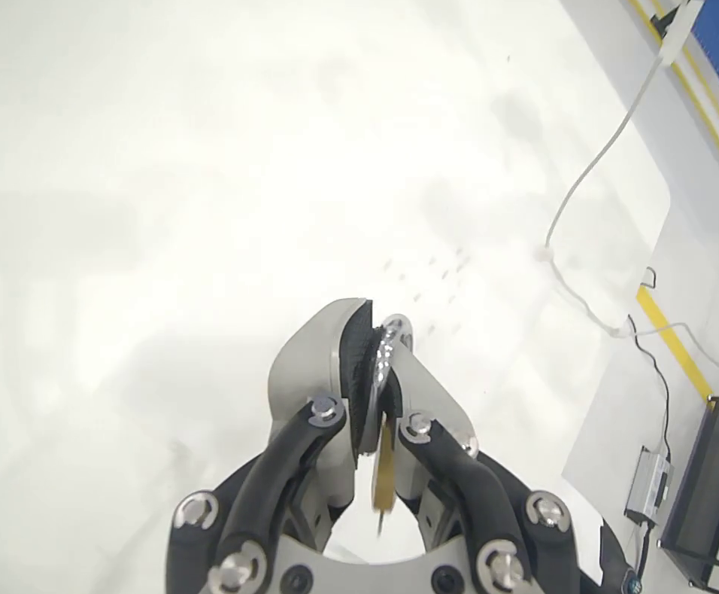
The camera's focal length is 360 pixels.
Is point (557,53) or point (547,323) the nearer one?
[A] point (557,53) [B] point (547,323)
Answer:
[B] point (547,323)
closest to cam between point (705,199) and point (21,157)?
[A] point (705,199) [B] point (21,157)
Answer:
[B] point (21,157)
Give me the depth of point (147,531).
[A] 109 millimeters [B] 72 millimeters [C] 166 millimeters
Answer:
[C] 166 millimeters
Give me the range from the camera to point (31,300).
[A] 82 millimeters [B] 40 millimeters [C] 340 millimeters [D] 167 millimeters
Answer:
[D] 167 millimeters
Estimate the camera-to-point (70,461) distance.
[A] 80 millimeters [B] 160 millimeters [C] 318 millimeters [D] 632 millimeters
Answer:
[B] 160 millimeters
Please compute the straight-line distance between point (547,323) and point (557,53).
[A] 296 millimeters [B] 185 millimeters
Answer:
[A] 296 millimeters
